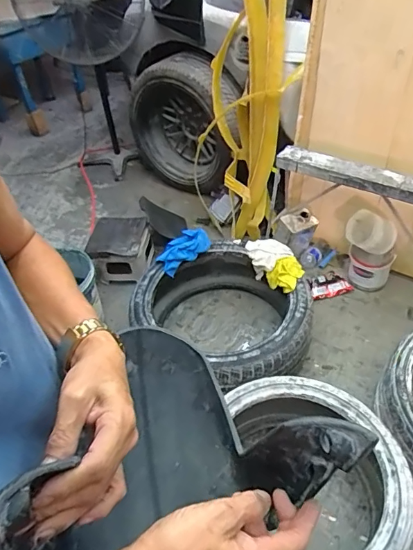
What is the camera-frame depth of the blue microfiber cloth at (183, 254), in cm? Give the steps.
Opposite edges: (162, 265), (206, 232)
Physical span across the view ~ 22.8 cm
Span in the image = sqrt((206 - 162)**2 + (265 - 232)**2) = 55 px
Focal length ~ 440 px
Depth = focal length * physical span / span in the image = 440 * 22.8 / 55 = 182.4 cm
